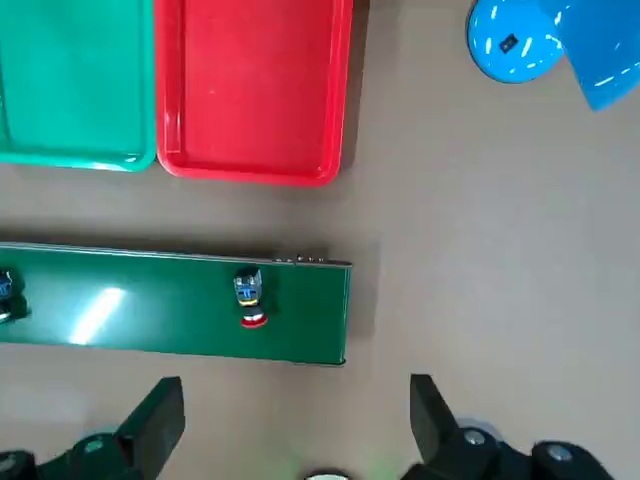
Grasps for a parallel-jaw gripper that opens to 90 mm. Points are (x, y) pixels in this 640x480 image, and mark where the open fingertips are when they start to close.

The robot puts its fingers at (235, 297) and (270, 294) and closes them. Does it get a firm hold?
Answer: Yes

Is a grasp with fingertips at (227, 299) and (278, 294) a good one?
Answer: Yes

